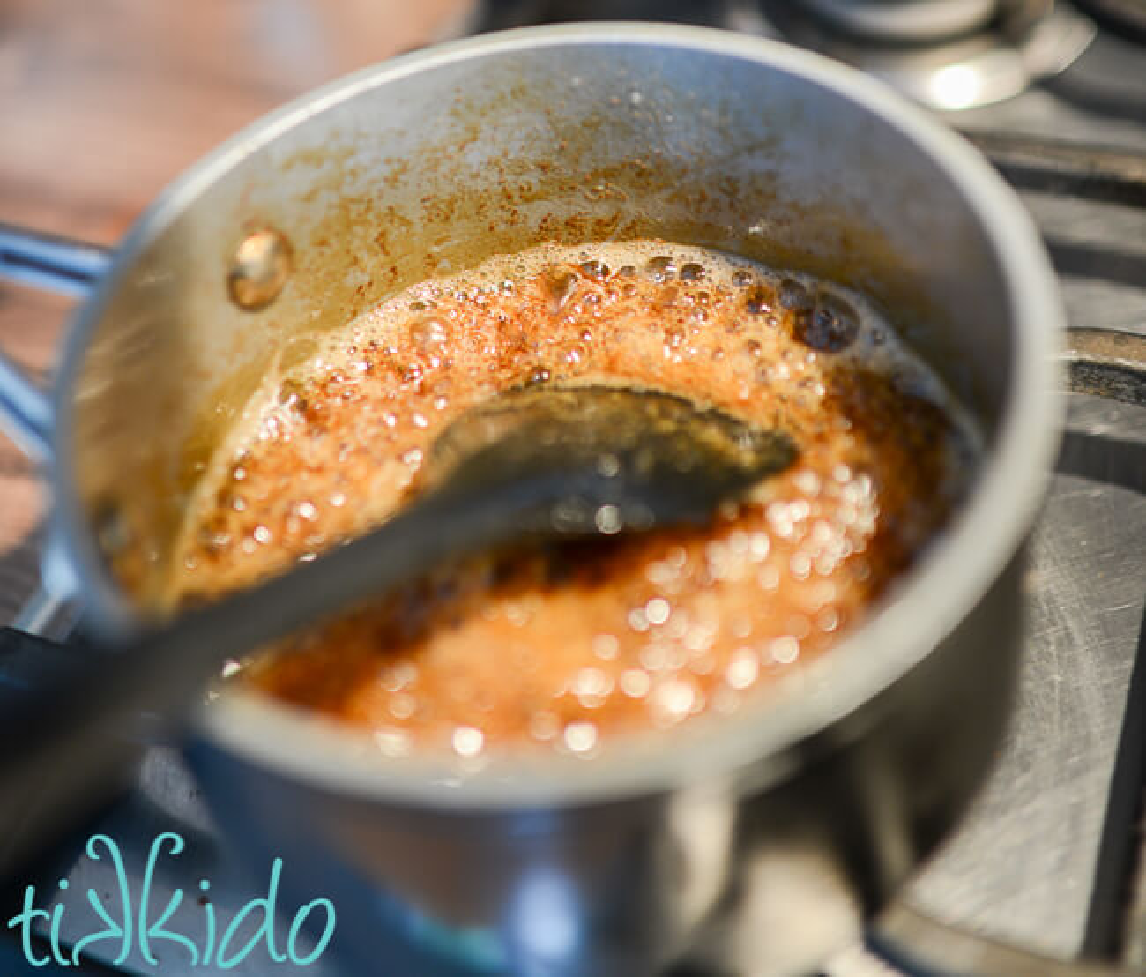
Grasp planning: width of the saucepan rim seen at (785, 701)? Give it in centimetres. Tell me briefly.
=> I'd put it at 16 centimeters.
